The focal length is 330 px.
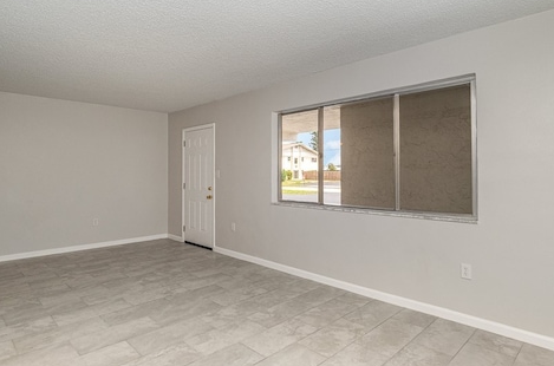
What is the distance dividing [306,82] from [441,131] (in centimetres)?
176

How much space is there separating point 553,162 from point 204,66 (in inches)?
134

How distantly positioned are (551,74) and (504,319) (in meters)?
1.93

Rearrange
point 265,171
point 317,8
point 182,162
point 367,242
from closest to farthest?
point 317,8
point 367,242
point 265,171
point 182,162

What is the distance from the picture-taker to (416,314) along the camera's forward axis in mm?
3062

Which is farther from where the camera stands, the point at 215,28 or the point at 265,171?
the point at 265,171

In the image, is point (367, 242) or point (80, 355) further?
point (367, 242)

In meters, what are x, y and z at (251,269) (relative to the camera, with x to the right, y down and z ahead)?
(-0.34, 1.15, 4.54)

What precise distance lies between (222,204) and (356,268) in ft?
8.47

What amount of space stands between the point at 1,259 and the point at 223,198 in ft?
10.9

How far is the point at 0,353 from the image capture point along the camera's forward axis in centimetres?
251

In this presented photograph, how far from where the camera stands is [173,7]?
7.98ft

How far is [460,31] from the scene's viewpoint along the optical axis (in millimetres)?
2772

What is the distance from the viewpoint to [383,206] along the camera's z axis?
11.7 feet

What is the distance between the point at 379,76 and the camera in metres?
3.39

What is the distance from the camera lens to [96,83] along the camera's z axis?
4.50 m

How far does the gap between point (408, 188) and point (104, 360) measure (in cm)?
293

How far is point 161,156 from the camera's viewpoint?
22.2ft

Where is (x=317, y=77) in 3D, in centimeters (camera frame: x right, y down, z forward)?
(50, -130, 402)

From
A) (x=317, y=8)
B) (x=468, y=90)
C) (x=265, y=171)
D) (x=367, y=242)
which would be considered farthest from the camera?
(x=265, y=171)

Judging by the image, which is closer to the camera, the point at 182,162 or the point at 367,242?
the point at 367,242

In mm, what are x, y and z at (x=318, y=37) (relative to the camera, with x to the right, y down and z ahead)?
(376, -1318, 2937)

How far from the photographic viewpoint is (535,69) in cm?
245
